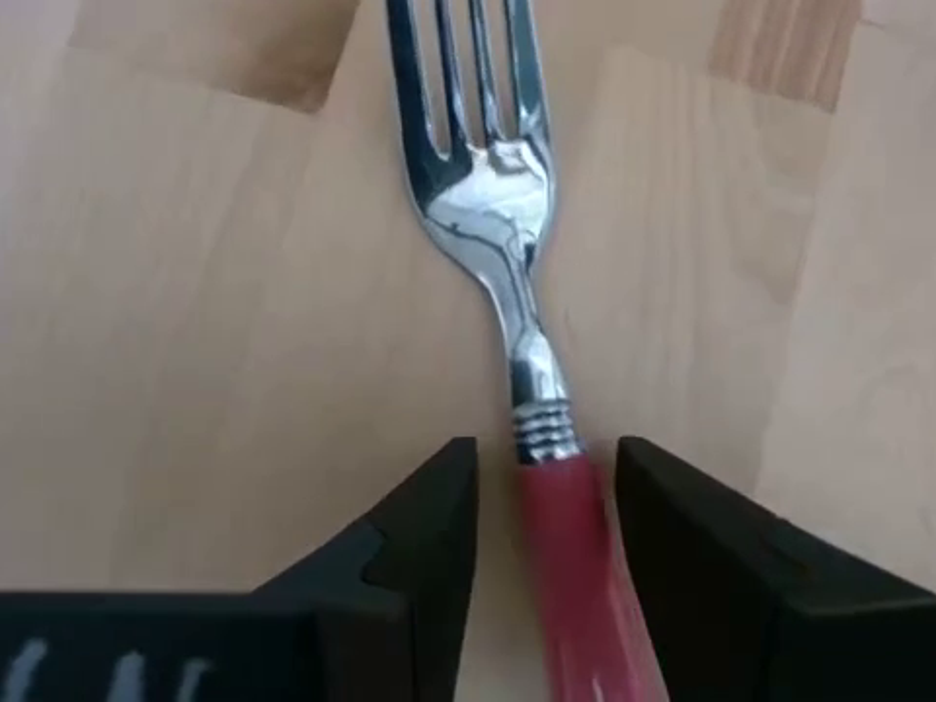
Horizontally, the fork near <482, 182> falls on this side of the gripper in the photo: left
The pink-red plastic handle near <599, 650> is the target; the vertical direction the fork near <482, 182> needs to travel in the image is down.
